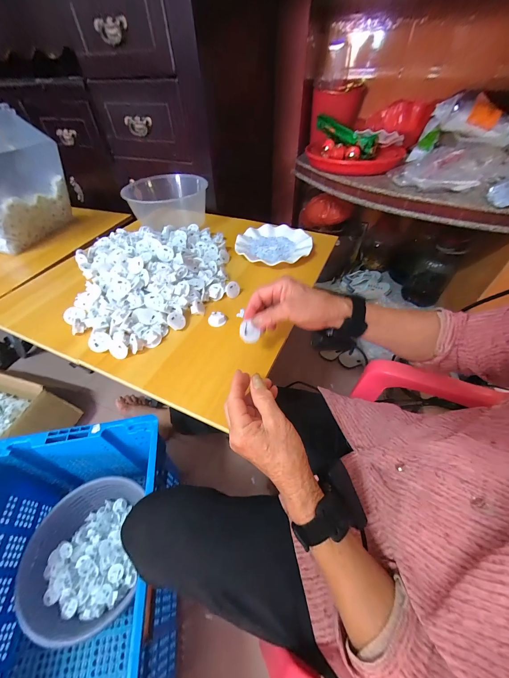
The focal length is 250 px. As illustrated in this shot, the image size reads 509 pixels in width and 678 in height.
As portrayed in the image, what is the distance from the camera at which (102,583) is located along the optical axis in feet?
1.911

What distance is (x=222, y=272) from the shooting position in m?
0.548

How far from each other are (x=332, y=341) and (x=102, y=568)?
0.746m

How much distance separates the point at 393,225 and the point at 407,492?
129.9 cm

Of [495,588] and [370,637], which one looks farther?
[370,637]

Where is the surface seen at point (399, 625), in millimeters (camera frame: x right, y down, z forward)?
(129, 255, 227)

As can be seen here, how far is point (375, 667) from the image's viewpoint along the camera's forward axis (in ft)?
0.696

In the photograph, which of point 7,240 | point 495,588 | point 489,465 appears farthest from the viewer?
point 7,240

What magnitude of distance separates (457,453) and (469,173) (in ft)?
2.747

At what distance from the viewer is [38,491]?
0.676m

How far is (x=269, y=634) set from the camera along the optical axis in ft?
0.972

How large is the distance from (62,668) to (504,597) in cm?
87.0

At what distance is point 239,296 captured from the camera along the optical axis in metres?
0.526

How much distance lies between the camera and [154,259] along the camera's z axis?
525 mm

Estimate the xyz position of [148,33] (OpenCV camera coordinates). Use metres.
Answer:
(-0.250, -0.723, 0.602)

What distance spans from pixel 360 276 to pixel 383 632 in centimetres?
124.9

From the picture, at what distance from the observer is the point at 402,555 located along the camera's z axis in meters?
0.262

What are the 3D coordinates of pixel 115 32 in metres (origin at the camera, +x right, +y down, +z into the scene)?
(-0.336, -0.742, 0.617)

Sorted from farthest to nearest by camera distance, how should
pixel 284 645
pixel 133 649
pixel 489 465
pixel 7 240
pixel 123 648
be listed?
pixel 7 240
pixel 123 648
pixel 133 649
pixel 284 645
pixel 489 465

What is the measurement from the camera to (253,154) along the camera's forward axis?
44.88 inches

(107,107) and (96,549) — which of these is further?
(107,107)

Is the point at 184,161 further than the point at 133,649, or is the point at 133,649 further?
the point at 184,161

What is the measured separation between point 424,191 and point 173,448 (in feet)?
3.624
